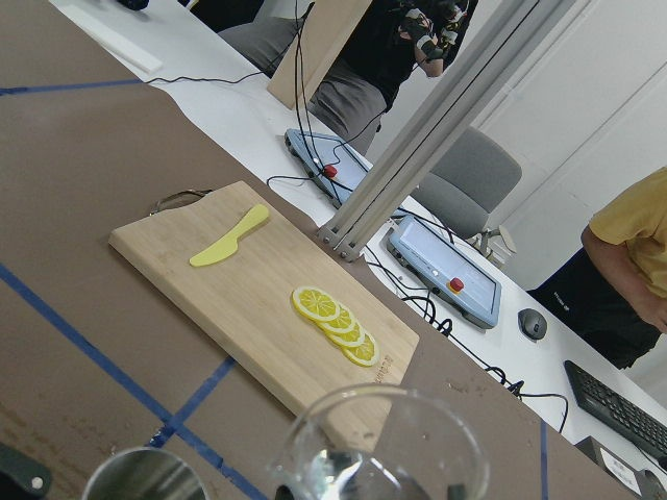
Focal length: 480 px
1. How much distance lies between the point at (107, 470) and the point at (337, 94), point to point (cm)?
145 cm
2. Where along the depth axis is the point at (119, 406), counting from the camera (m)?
0.37 m
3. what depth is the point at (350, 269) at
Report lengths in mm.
686 mm
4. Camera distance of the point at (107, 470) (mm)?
179 mm
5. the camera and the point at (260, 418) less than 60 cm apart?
yes
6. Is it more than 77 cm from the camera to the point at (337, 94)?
yes
